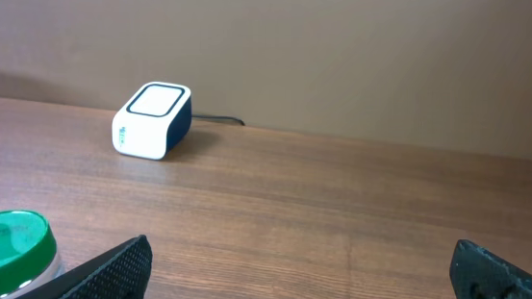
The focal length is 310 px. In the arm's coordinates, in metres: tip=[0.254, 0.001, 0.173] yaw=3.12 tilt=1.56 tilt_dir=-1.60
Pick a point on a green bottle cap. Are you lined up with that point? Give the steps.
Green bottle cap: pixel (25, 237)
Spot straight below the gripper: below the image
Offset right in the image ≈ -0.182 m
Offset up in the image ≈ 0.094 m
Image right, in the arm's axes = (cos(yaw), sin(yaw)) = (cos(3.12), sin(3.12)) = (-1.000, 0.022)
Image up, in the arm's axes = (-sin(yaw), cos(yaw)) = (-0.022, -1.000)
Move = offset right × image right + offset up × image up = -0.182 × (-1.000, 0.022) + 0.094 × (-0.022, -1.000) = (0.180, -0.098) m
Goal = tip + move = (0.254, 0.001) + (0.180, -0.098) = (0.434, -0.097) m
Length of the move = √(0.180² + (-0.098)²) = 0.205 m
Lined up (within 0.02 m)? 0.205 ≥ 0.02, so no
